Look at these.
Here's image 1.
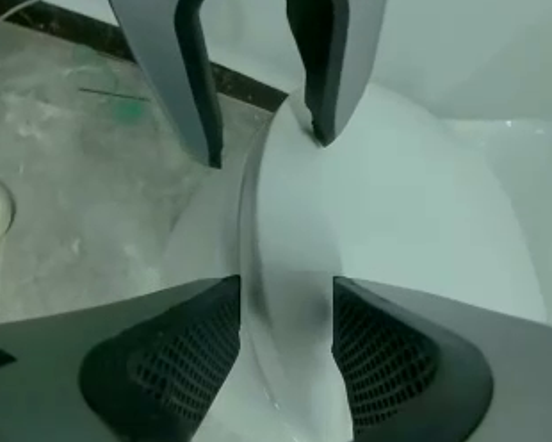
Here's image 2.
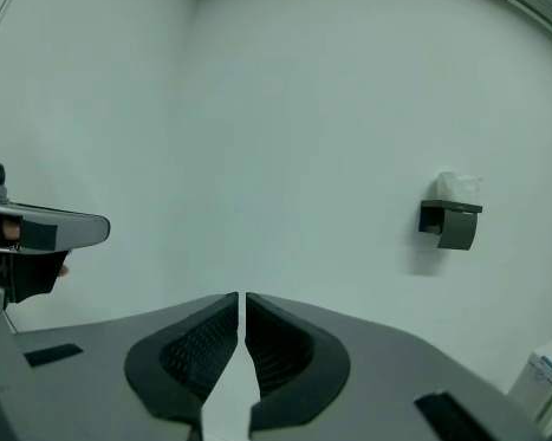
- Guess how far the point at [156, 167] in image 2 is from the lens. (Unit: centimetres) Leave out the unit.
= 66.1
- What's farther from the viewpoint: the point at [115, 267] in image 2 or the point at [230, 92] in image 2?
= point at [230, 92] in image 2
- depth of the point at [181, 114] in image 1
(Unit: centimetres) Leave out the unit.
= 9.6
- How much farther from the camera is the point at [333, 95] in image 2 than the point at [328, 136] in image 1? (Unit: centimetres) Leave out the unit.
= 42.0
